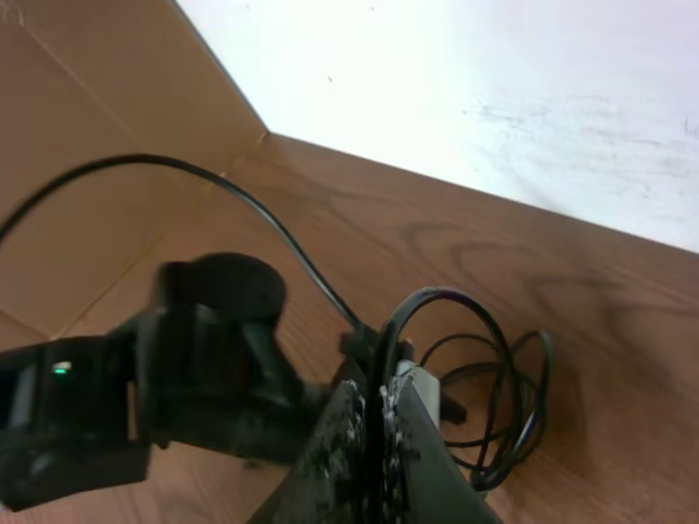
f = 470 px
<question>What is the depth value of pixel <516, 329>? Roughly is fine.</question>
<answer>515 millimetres</answer>
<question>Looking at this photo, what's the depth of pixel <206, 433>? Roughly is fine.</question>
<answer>275 millimetres</answer>
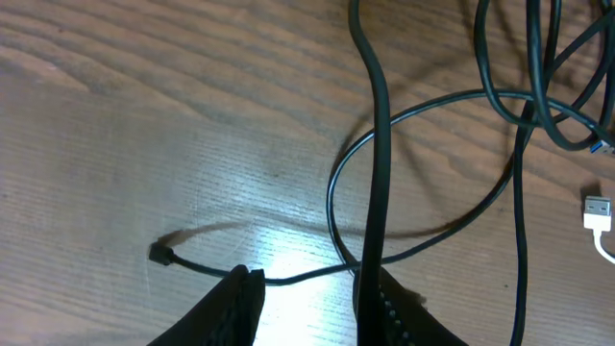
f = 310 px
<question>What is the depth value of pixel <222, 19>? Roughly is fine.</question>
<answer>189 millimetres</answer>
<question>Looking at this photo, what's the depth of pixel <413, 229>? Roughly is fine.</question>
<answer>224 millimetres</answer>
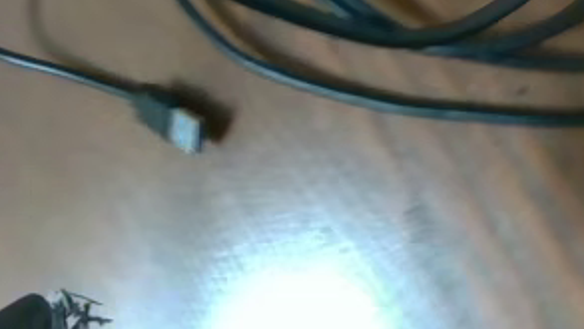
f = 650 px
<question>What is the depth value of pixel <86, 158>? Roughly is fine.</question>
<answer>246 millimetres</answer>
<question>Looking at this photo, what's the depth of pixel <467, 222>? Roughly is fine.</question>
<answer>179 millimetres</answer>
